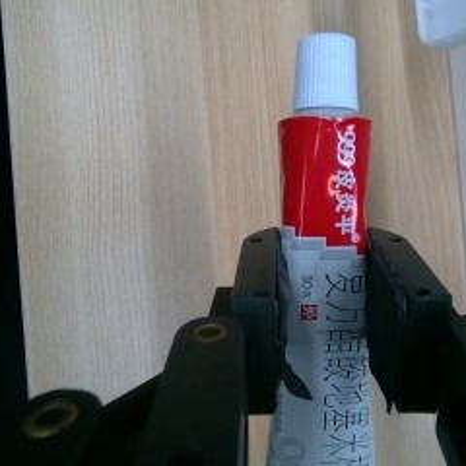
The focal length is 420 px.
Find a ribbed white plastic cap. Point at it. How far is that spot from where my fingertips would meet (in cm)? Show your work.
Where the fingertips would meet: pixel (319, 265), depth ≈ 11.2 cm
Ribbed white plastic cap: pixel (325, 59), depth ≈ 9.4 cm
Forward = object depth − fingertip depth = 9.4 − 11.2 = -1.8 cm
Right of the fingertips ≈ 0.0 cm
Down from the fingertips ≈ -4.7 cm
Straight-line distance = √(forward² + right² + down²) = √((-1.8)² + 0.0² + (-4.7)²) = 5.0 cm
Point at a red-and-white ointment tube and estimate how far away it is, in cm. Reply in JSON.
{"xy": [323, 420], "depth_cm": 9.4}
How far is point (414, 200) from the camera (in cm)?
19.4
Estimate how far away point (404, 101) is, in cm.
19.5
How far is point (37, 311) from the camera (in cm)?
17.3
